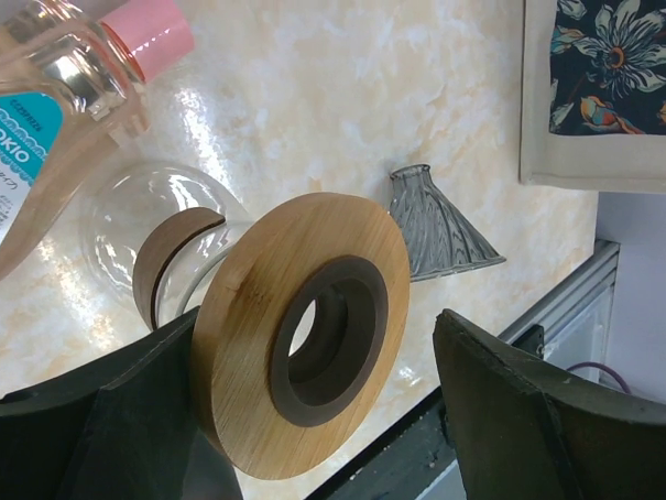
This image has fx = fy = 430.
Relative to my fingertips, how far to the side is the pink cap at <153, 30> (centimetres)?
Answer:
7.5 cm to the left
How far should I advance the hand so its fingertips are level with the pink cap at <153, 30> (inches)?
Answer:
approximately 4.6 in
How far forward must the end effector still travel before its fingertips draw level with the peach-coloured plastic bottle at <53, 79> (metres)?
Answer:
approximately 0.077 m
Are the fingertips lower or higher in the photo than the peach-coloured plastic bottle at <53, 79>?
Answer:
lower
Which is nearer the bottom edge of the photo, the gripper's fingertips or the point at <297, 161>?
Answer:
the gripper's fingertips
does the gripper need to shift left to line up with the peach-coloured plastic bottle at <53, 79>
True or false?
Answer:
true
